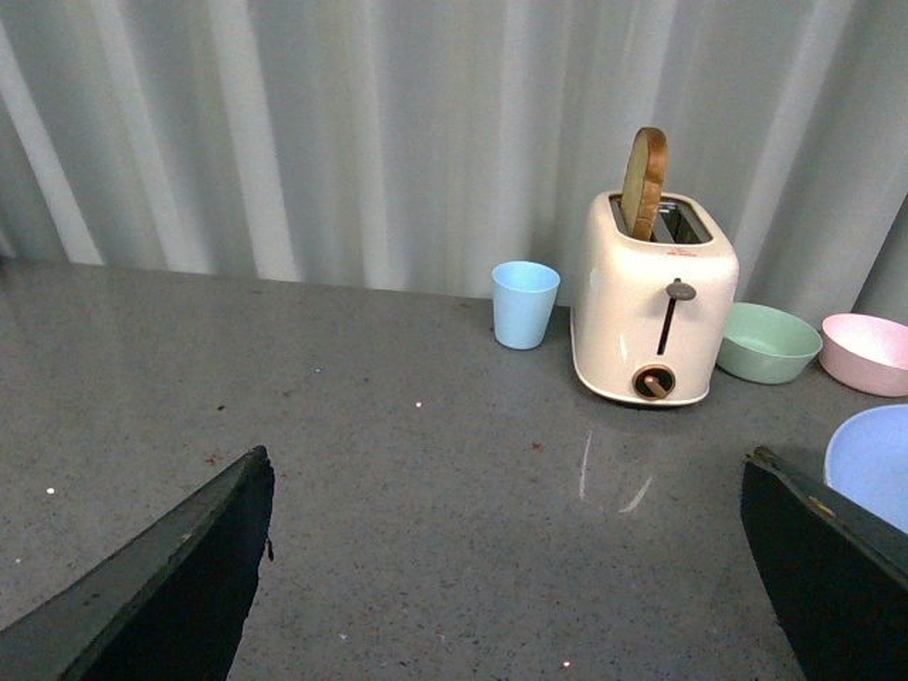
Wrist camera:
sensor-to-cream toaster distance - 49.4 centimeters.
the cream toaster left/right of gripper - Right.
